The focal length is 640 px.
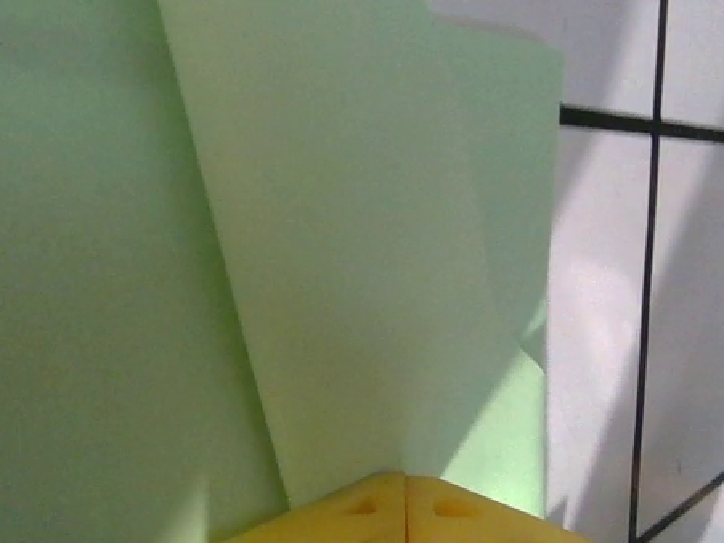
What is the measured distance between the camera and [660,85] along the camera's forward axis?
0.446 feet

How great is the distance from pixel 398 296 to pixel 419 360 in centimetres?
1.1

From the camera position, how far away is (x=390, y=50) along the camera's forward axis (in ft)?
0.278

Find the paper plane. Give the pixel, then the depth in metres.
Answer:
(344, 209), 0.083 metres

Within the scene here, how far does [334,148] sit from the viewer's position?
0.081 m

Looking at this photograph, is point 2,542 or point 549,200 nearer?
point 2,542

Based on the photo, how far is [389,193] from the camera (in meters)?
0.088

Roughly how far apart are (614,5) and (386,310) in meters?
0.079

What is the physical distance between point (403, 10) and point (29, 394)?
0.212 ft

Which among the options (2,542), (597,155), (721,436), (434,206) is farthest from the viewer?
(721,436)

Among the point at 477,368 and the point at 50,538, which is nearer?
the point at 50,538

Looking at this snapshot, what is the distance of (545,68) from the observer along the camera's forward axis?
0.109 m

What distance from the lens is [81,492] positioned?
0.066 metres

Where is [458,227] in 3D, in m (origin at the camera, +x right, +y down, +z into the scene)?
(0.015, -0.007, 0.098)

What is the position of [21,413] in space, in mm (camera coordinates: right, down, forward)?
(-33, 14, 62)

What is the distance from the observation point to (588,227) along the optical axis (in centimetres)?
12.3

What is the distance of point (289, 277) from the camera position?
0.079 m

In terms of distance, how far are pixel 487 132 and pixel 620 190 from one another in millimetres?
44
